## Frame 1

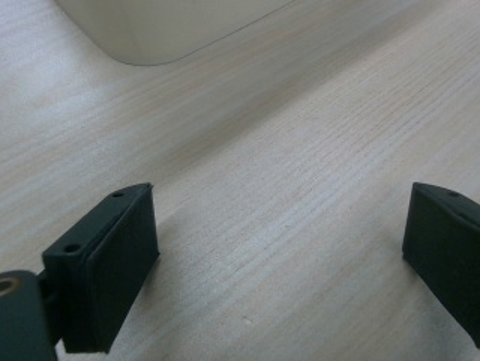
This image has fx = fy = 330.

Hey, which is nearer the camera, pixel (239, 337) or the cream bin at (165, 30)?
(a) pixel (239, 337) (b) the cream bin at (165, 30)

(a) pixel (239, 337)

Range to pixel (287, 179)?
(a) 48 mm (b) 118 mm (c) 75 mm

(b) 118 mm

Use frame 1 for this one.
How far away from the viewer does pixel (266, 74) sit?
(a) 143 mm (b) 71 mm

(a) 143 mm

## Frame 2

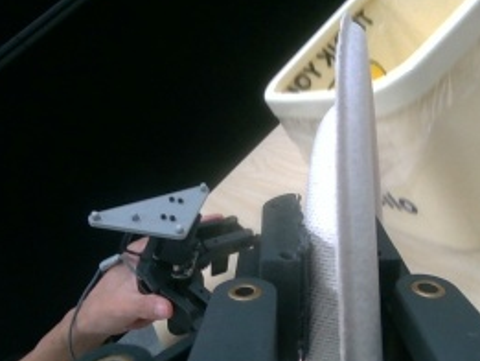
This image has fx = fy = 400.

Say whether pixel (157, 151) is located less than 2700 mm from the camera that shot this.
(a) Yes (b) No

(a) Yes

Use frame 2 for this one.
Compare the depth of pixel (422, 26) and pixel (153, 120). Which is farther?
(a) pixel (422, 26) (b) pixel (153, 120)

(b) pixel (153, 120)

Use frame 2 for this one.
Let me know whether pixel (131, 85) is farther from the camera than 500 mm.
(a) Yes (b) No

(a) Yes

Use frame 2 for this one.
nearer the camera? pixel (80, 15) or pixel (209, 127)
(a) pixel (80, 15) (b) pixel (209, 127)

(a) pixel (80, 15)

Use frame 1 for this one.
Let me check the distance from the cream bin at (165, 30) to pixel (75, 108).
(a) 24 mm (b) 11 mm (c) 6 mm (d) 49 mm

(d) 49 mm

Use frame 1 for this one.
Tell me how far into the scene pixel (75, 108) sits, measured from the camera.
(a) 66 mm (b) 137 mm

(b) 137 mm

